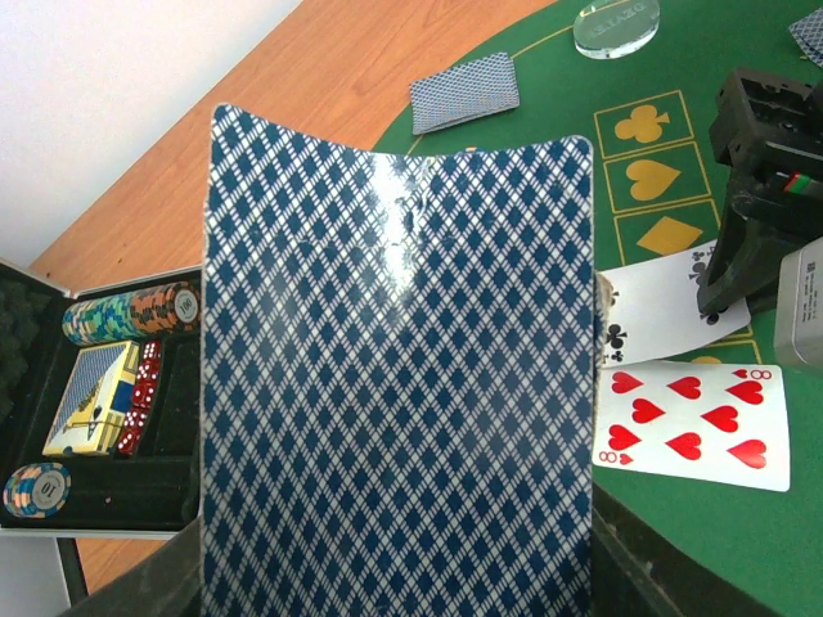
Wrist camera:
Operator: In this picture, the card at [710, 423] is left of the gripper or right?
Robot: Right.
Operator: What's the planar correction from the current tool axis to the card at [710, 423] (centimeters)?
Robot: 14.5cm to the right; 8.1cm down.
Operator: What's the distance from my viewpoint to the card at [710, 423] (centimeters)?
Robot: 24.3cm.
